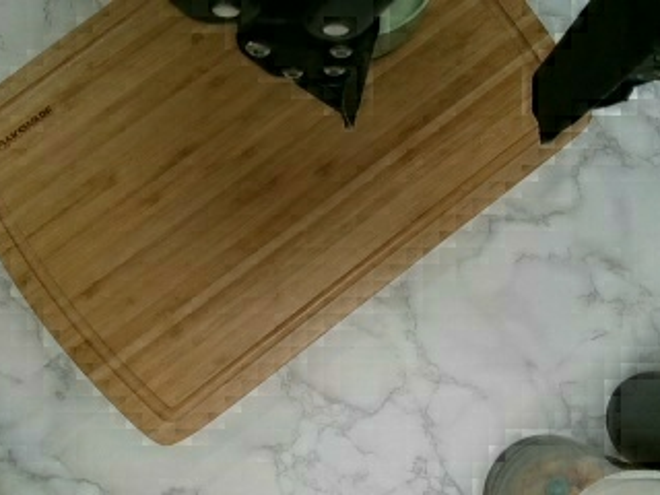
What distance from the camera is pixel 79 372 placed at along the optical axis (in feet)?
1.527

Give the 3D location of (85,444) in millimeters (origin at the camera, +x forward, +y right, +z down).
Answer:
(459, -176, 142)

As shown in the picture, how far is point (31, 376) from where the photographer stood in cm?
46.5

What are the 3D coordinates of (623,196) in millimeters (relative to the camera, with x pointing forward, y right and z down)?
(480, 220, -38)

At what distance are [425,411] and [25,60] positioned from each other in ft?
1.310

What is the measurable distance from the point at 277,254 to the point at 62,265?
0.154 m

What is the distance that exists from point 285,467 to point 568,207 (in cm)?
28.2

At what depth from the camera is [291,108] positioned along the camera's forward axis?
0.468m

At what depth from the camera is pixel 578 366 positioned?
1.534ft

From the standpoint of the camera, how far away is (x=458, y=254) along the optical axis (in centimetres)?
47.4

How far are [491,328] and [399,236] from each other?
9.7 cm

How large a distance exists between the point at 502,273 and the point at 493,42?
0.172m

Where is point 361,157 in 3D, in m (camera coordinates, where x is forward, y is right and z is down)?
(0.465, 0.023, -0.066)

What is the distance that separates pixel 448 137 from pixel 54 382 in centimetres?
33.9

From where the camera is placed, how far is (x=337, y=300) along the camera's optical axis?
45.8cm

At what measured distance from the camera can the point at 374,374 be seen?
465 mm

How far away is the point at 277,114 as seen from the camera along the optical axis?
1.533 ft

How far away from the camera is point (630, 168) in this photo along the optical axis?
19.00 inches
